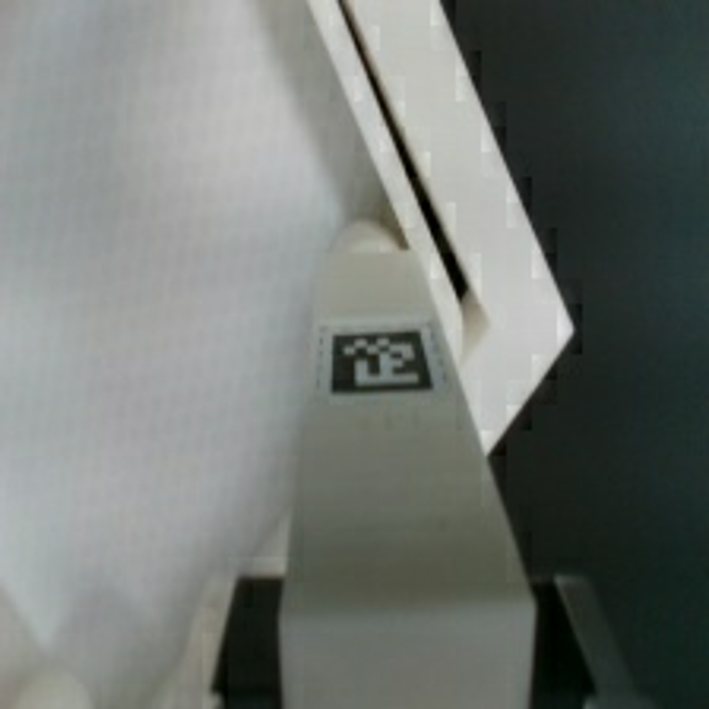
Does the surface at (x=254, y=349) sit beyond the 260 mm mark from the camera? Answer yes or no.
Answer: no
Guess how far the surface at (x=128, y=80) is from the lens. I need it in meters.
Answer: about 0.170 m
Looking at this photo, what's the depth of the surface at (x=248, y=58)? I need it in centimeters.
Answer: about 17.1 cm
